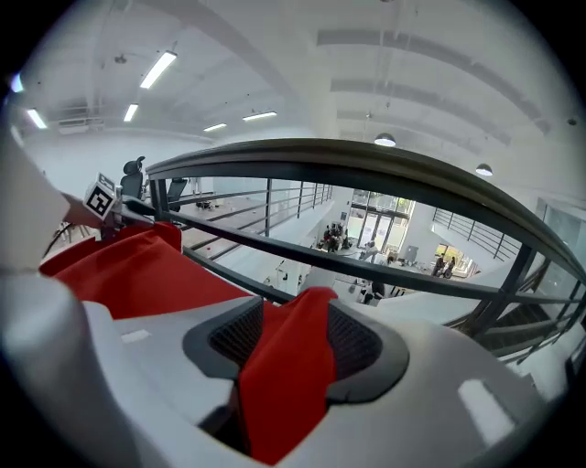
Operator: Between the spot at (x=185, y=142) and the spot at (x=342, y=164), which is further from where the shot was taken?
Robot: the spot at (x=185, y=142)
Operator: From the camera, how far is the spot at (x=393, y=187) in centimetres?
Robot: 18.8 centimetres
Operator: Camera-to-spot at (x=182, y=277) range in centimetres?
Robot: 23.2 centimetres
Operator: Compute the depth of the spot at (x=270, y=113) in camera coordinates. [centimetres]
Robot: 332.5 centimetres
